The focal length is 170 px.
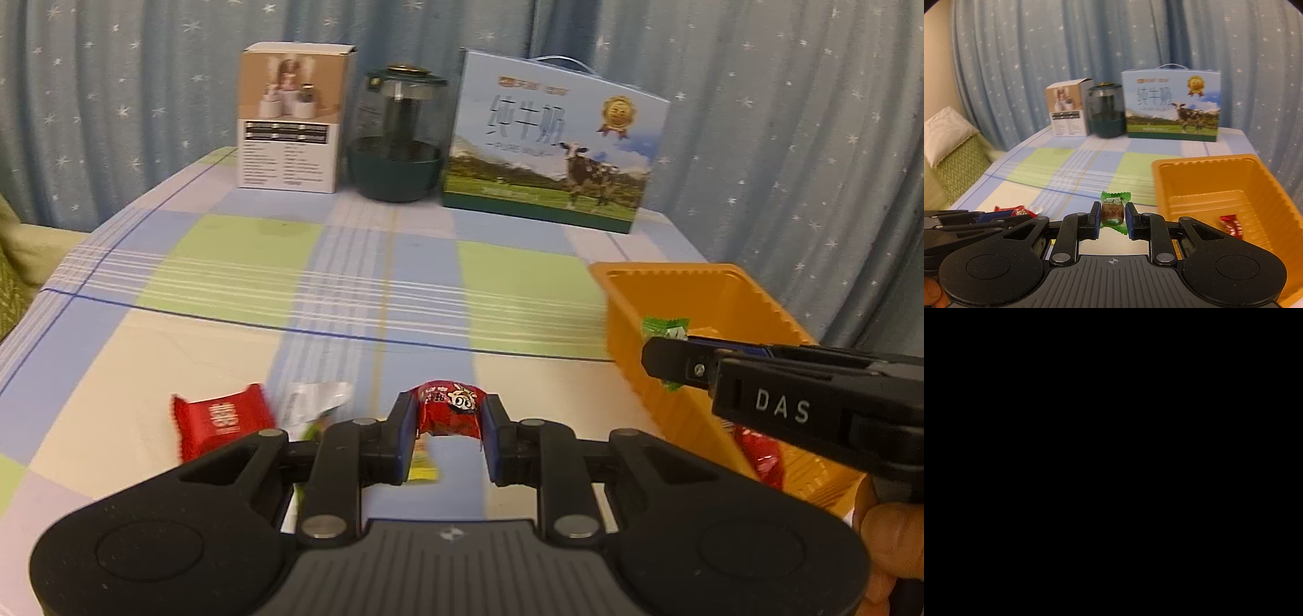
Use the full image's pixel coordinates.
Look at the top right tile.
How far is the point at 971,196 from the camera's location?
37.8cm

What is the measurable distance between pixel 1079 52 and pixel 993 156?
90.0cm

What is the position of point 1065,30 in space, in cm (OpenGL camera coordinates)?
(-20.8, 59.0, -59.9)

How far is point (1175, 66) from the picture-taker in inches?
17.99

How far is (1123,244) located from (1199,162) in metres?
0.18

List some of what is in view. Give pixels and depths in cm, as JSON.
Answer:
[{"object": "milk box", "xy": [1171, 104], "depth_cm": 45.5}]

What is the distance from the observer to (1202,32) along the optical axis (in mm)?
441

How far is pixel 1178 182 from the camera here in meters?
0.30

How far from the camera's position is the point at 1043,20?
58.2cm

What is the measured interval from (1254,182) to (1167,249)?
12.02 inches

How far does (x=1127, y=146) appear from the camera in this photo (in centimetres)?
50.1

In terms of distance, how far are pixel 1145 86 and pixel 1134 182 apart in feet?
0.88

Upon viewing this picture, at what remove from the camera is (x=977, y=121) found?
108.9cm

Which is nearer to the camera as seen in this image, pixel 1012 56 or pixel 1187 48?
pixel 1187 48

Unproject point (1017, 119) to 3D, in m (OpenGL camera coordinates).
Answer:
(-0.618, 0.292, -1.011)

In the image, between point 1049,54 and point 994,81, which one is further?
point 994,81

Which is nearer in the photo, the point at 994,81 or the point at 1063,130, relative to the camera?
the point at 1063,130

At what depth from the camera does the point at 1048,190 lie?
1.233 ft
